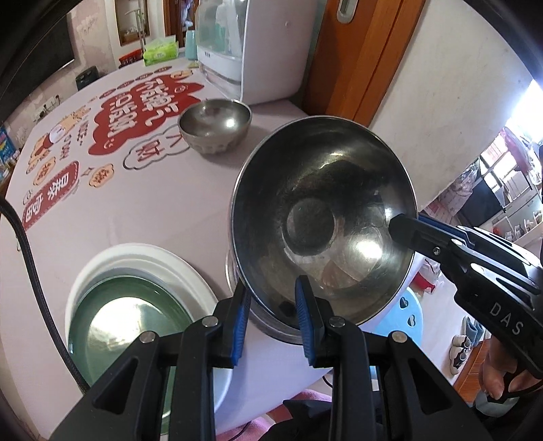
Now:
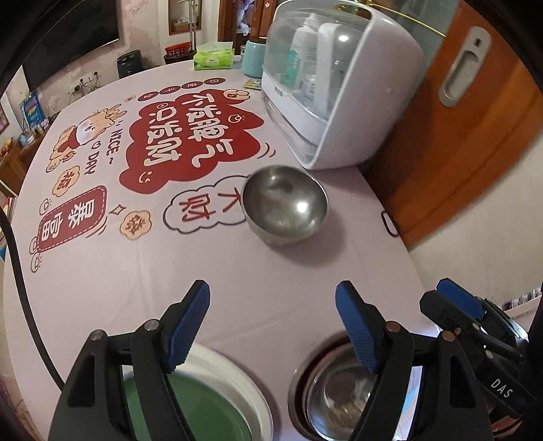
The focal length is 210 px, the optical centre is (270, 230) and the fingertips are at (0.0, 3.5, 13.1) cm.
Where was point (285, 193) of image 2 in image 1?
[214, 116]
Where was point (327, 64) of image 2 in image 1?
[234, 21]
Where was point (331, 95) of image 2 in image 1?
[241, 40]
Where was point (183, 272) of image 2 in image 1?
[139, 195]
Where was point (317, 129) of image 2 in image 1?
[237, 68]
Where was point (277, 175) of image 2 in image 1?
[207, 105]
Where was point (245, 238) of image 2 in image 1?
[188, 159]
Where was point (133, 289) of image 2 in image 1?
[99, 221]
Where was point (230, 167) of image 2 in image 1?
[175, 119]
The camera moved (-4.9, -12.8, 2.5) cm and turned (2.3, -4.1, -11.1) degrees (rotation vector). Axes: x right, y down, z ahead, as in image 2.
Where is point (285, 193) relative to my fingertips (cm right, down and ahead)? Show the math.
In image 1: (214, 116)
Lens distortion: too large to triangulate
Depth by eye ≈ 27.7 cm
Right of the camera = (x - centre x) · depth / focal length = (285 - 270) · 27.7 / 210 = 2.0 cm
Down from the camera = (y - centre y) · depth / focal length = (193 - 230) · 27.7 / 210 = -4.9 cm
Offset = (right, down, depth) - fingertips = (2.0, -4.9, 27.7) - (0.0, 3.5, 13.1) = (2.0, -8.4, 14.6) cm
Between the fingers? no
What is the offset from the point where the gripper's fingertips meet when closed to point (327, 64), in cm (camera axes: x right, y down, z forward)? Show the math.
In image 1: (234, 21)
Lens distortion: too large to triangulate
Depth by eye ≈ 19.4 cm
Right of the camera ≈ 7.2 cm
Down from the camera ≈ -20.8 cm
Offset = (right, down, depth) - fingertips = (7.2, -20.8, 19.4) - (0.0, 3.5, 13.1) = (7.2, -24.3, 6.3) cm
Between the fingers? no
